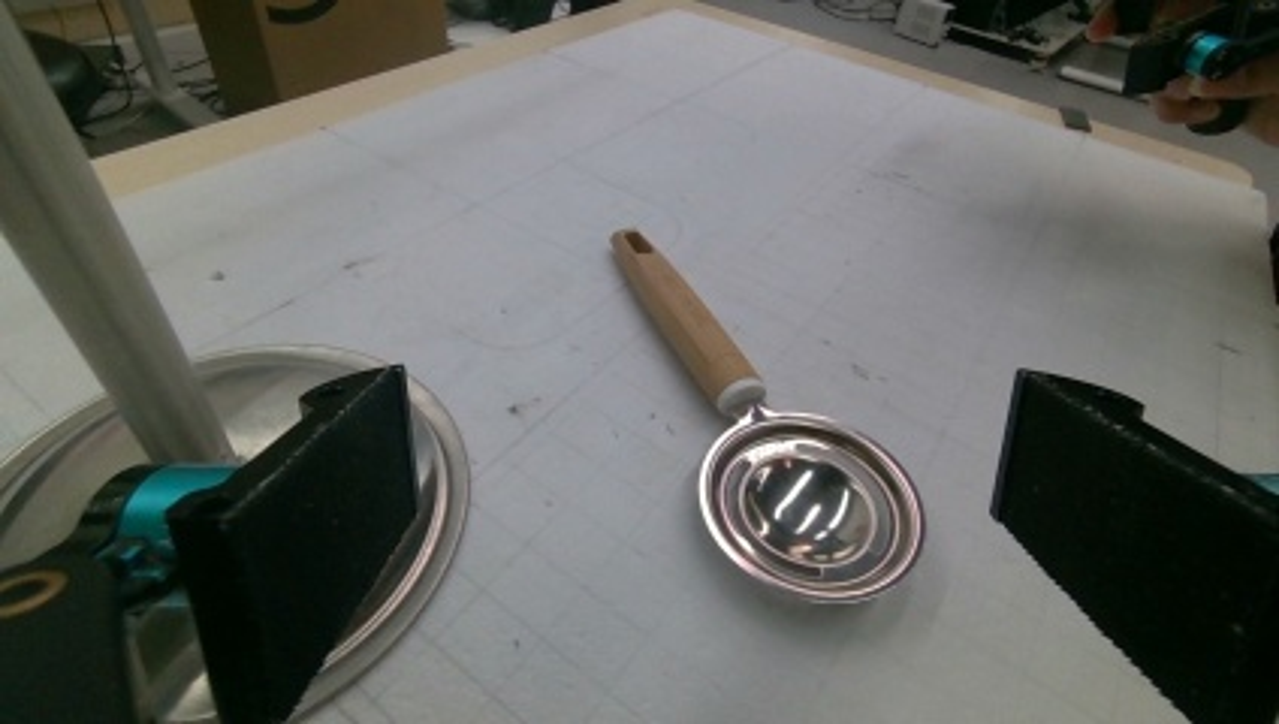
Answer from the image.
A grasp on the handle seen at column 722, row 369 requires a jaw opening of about 2.0 cm.
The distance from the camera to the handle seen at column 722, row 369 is 24.6 cm.
